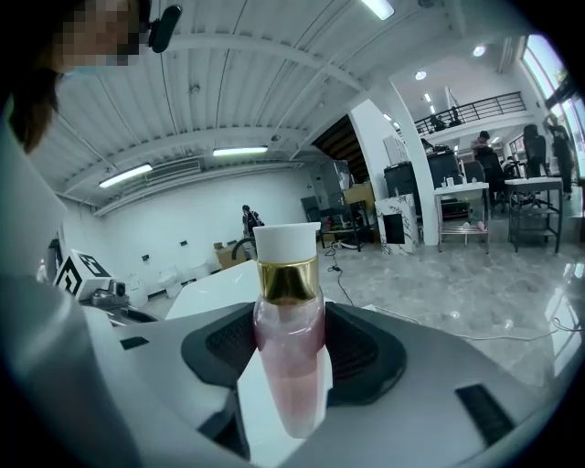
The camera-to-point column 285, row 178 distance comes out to 4.48 meters.
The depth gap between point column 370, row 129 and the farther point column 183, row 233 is 0.68 meters.
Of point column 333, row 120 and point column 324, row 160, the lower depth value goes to point column 333, row 120.
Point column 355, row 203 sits 2.25 meters from the camera.
